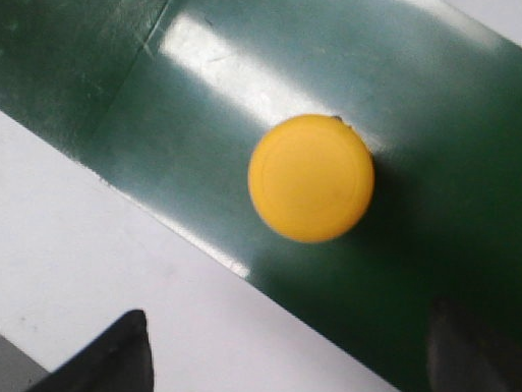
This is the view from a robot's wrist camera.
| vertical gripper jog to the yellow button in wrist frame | 0.030m up |
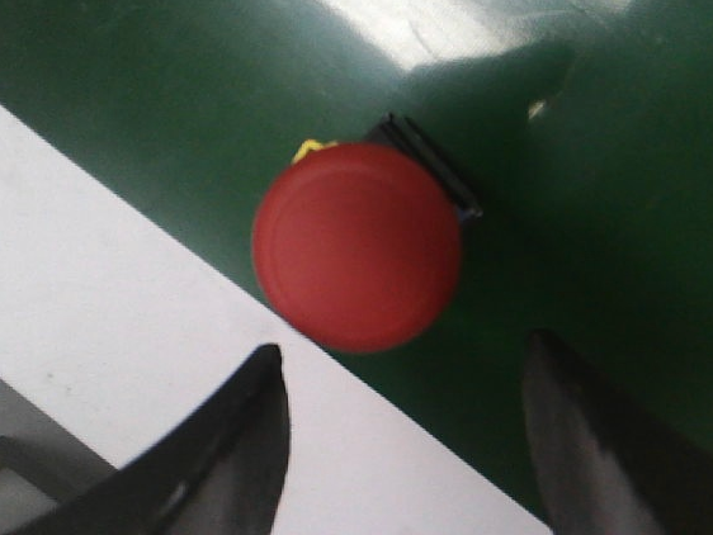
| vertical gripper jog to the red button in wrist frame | 0.029m up |
